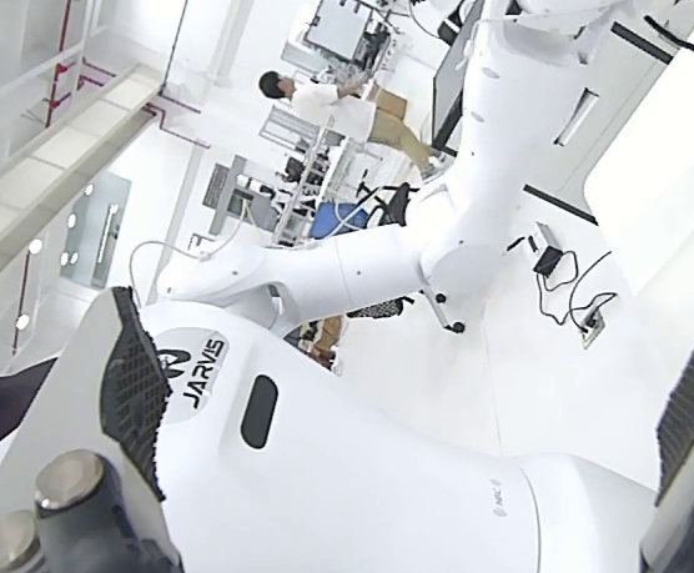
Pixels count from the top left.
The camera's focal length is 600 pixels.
Input: nearer the camera? the surface at (49, 249) or the surface at (276, 386)
Output: The surface at (276, 386)
Input: Which is nearer to us in this shot, the surface at (624, 320) or the surface at (214, 533)?
Output: The surface at (214, 533)
Input: Is the surface at (70, 44) at a shallower depth than the surface at (232, 350)? True or false?
Output: False
Input: What is the distance between the surface at (70, 44) and the surface at (232, 350), measured point to point?
Output: Approx. 5.66 m
Input: the camera and the surface at (24, 281) more than 4 m apart? True or false?
Output: True
Input: What distance separates the surface at (24, 281) from the surface at (214, 533)?
Output: Approx. 5.71 m
